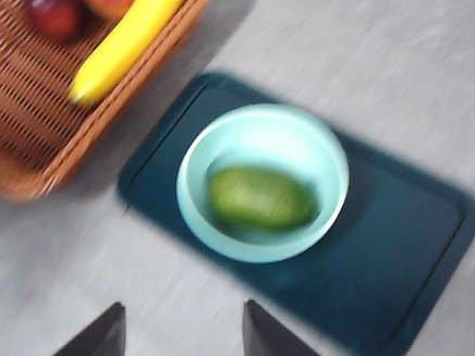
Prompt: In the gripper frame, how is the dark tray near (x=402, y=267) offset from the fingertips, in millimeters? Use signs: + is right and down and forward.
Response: 167, 112, 227

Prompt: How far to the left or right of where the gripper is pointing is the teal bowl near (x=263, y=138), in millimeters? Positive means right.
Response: 64

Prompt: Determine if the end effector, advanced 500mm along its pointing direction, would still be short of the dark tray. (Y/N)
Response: N

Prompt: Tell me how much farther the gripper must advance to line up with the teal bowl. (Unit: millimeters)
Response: 275

